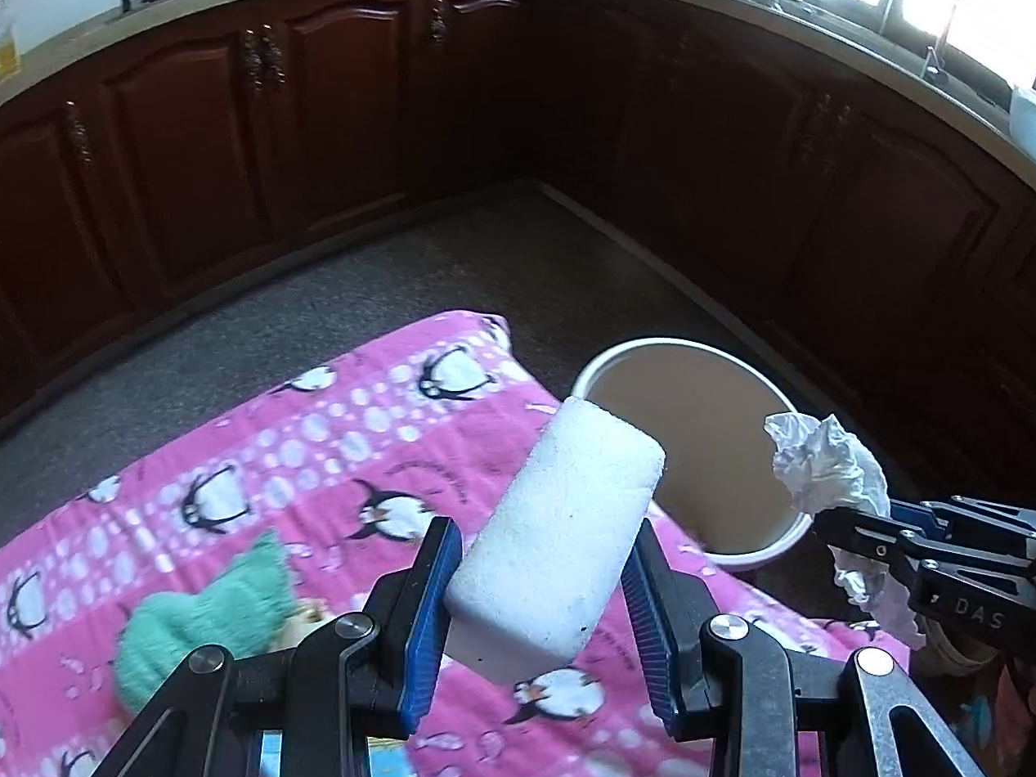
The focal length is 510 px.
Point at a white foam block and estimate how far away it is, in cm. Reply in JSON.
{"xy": [559, 533], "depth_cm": 10.1}
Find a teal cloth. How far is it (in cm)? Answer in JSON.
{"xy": [210, 616], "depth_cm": 20.2}
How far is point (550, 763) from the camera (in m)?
0.216
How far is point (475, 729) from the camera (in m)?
0.225
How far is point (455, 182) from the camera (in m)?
1.357
